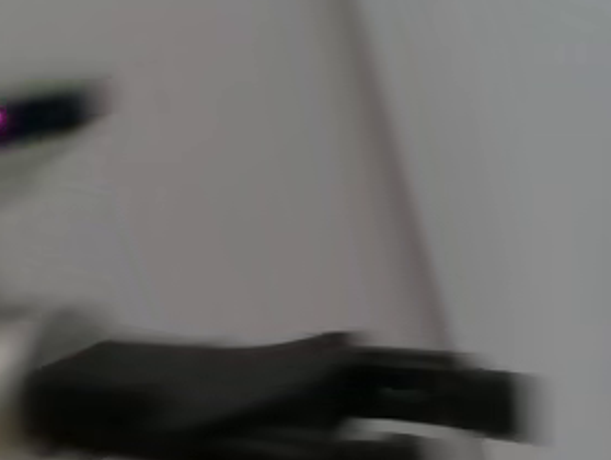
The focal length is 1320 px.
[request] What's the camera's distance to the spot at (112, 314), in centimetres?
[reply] 87.3 cm
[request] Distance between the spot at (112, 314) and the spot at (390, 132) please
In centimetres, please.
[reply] 24.1 cm
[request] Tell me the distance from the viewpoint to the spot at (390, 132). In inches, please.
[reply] 37.5 in
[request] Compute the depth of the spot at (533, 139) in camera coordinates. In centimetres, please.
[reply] 81.8 cm
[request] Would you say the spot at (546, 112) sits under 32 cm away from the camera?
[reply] nope
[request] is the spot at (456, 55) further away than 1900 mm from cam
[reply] nope
